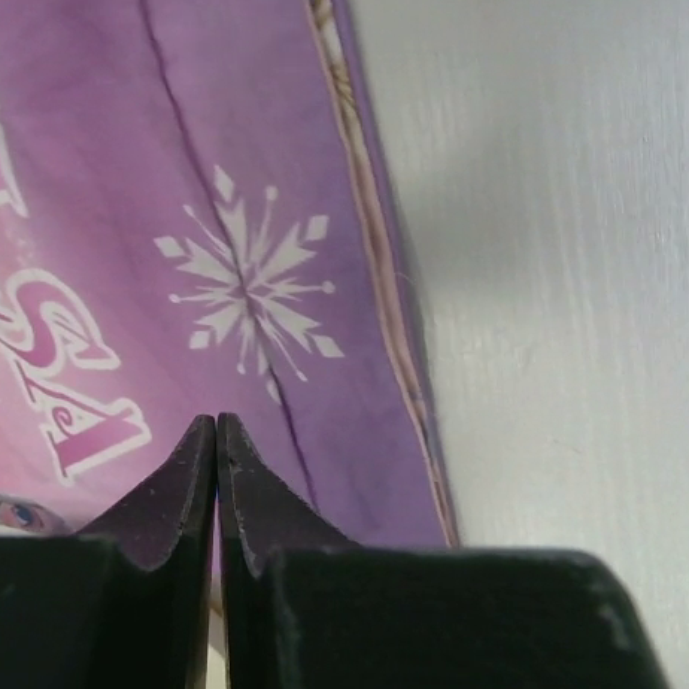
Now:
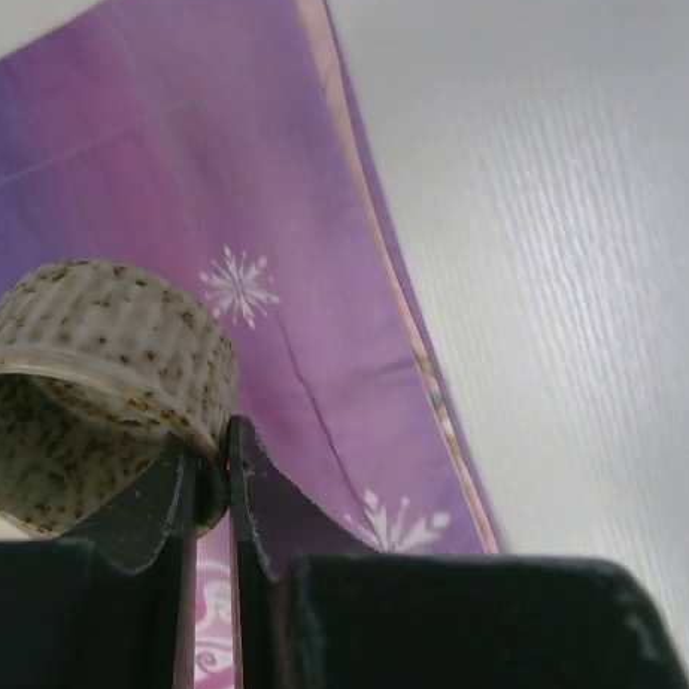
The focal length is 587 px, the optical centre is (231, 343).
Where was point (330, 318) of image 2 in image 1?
out of view
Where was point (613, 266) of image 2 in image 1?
out of view
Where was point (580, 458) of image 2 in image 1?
[557, 108]
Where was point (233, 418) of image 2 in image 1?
on the gripper
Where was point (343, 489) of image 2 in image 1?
[182, 161]
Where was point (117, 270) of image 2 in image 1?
out of view
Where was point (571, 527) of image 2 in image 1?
[526, 258]
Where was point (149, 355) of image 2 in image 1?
out of view
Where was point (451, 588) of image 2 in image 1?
on the gripper
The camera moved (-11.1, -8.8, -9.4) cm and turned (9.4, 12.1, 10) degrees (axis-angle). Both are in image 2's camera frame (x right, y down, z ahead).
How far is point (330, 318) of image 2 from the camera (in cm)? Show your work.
Same point in image 1: out of view, so can't triangulate
Depth by eye: about 24.4 cm
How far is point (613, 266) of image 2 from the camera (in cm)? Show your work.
Same point in image 1: out of view, so can't triangulate
Depth by eye: about 21.2 cm
